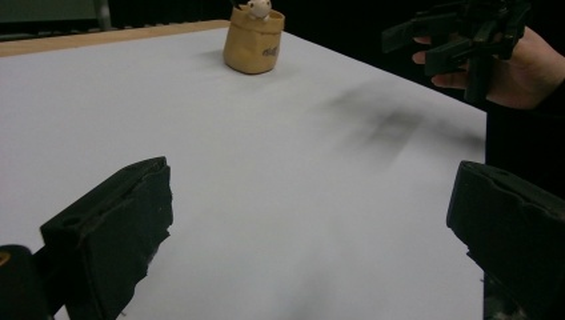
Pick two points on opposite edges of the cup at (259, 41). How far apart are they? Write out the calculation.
Physical span: about 7.5 cm
Edges: (226, 36), (279, 45)
Span in pixels = sqrt((279 - 226)^2 + (45 - 36)^2) = 54 px
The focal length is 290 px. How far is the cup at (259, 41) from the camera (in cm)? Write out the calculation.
Distance from the camera = focal length * physical span / span in pixels = 290 * 7.5 / 54 = 40.3 cm
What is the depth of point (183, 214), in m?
0.202
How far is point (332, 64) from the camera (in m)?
0.532
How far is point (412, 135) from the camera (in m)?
0.375
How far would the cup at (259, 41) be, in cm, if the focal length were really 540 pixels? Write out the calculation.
Distance from the camera = focal length * physical span / span in pixels = 540 * 7.5 / 54 = 75.0 cm
